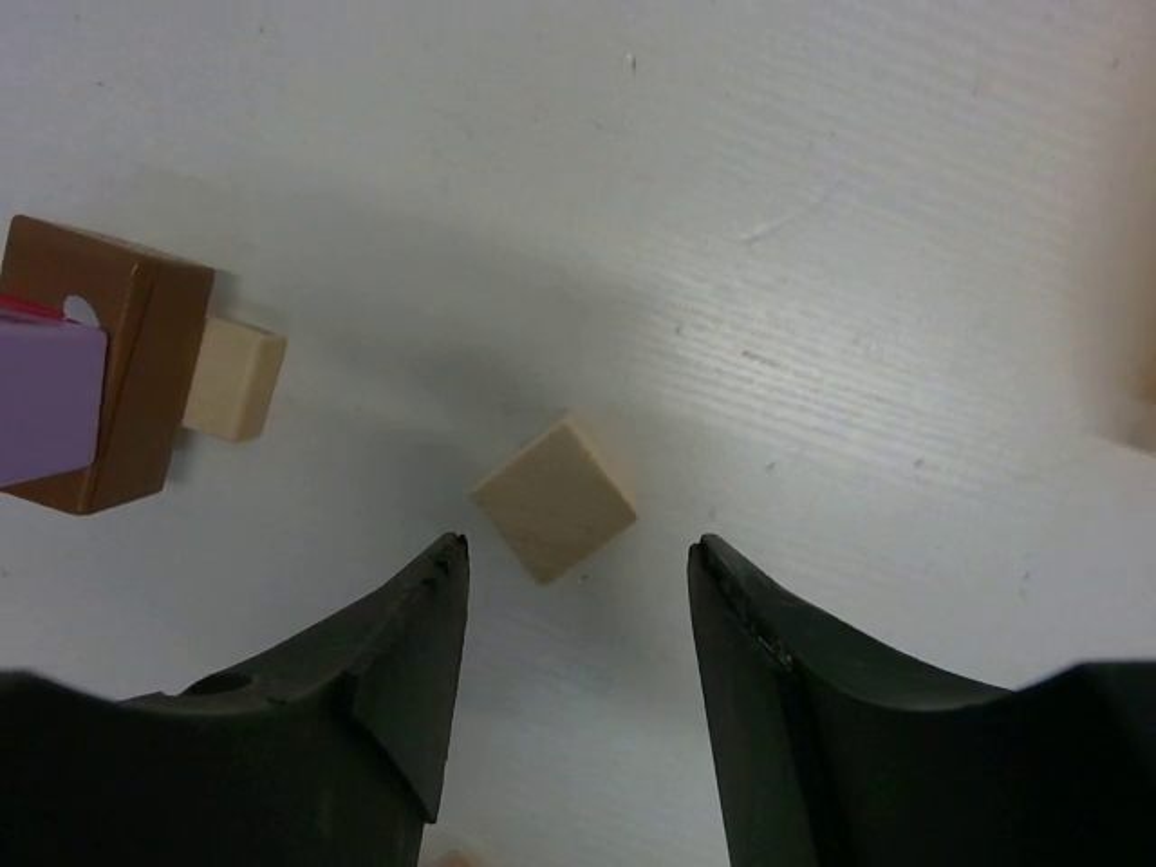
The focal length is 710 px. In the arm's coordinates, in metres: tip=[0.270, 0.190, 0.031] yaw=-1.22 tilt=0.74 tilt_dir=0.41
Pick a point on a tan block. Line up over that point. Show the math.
Tan block: at (555, 504)
Spot straight below the gripper: (582, 528)
Offset right in the image: about -0.006 m
Offset up in the image: about 0.006 m
Image right, in the arm's axes = (cos(yaw), sin(yaw)) = (cos(-1.22), sin(-1.22)) = (0.344, -0.939)
Image up, in the arm's axes = (-sin(yaw), cos(yaw)) = (0.939, 0.344)
Move = offset right * image right + offset up * image up = -0.006 * (0.344, -0.939) + 0.006 * (0.939, 0.344) = (0.004, 0.008) m
Goal = tip + move = (0.270, 0.190) + (0.004, 0.008) = (0.274, 0.198) m
Length of the move = sqrt(0.004^2 + 0.008^2) = 0.009 m
Lined up before moving (within 0.02 m)? 0.009 < 0.02, so yes
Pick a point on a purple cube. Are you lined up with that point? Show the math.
Purple cube: at (49, 360)
Spot straight below the gripper: (582, 528)
Offset right in the image: about -0.100 m
Offset up in the image: about 0.040 m
Image right, in the arm's axes = (cos(yaw), sin(yaw)) = (cos(-1.22), sin(-1.22)) = (0.344, -0.939)
Image up, in the arm's axes = (-sin(yaw), cos(yaw)) = (0.939, 0.344)
Move = offset right * image right + offset up * image up = -0.100 * (0.344, -0.939) + 0.040 * (0.939, 0.344) = (0.003, 0.108) m
Goal = tip + move = (0.270, 0.190) + (0.003, 0.108) = (0.273, 0.298) m
Length of the move = sqrt(0.003^2 + 0.108^2) = 0.108 m
Lined up (within 0.02 m)? 0.108 >= 0.02, so no
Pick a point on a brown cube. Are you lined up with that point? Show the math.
Brown cube: at (147, 297)
Spot straight below the gripper: (582, 528)
Offset right in the image: about -0.094 m
Offset up in the image: about 0.054 m
Image right, in the arm's axes = (cos(yaw), sin(yaw)) = (cos(-1.22), sin(-1.22)) = (0.344, -0.939)
Image up, in the arm's axes = (-sin(yaw), cos(yaw)) = (0.939, 0.344)
Move = offset right * image right + offset up * image up = -0.094 * (0.344, -0.939) + 0.054 * (0.939, 0.344) = (0.018, 0.107) m
Goal = tip + move = (0.270, 0.190) + (0.018, 0.107) = (0.288, 0.297) m
Length of the move = sqrt(0.018^2 + 0.107^2) = 0.109 m
Lined up (within 0.02 m)? 0.109 >= 0.02, so no
